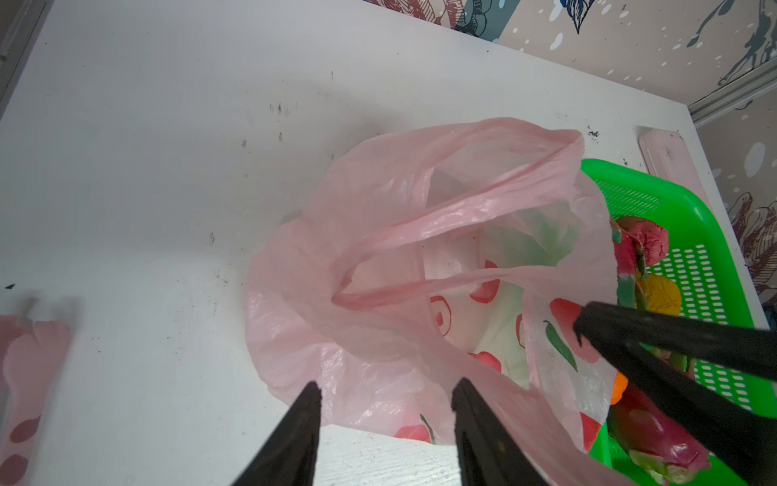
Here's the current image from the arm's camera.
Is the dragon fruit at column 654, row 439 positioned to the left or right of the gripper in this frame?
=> right
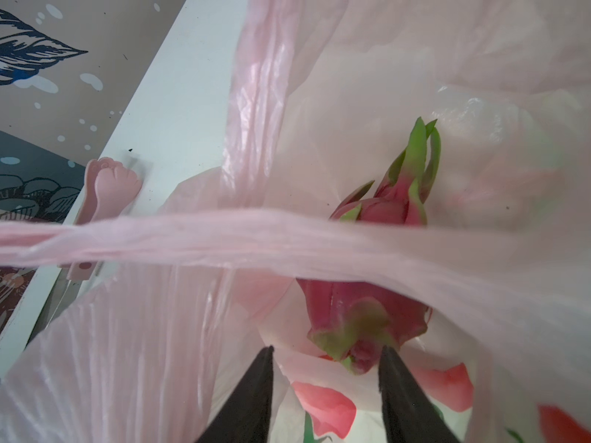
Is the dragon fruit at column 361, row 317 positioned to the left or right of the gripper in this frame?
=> right
